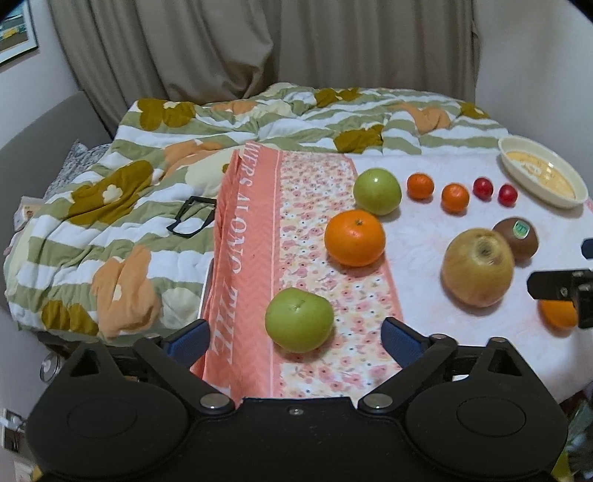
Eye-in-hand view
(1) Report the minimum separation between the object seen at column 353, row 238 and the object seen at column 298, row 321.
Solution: 5 centimetres.
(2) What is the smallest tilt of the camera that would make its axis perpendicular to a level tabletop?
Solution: 44°.
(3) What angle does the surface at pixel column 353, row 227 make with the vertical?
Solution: 69°.
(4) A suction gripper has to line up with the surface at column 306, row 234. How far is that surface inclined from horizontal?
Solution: 1°.
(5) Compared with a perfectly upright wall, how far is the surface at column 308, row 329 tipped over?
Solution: 43°.
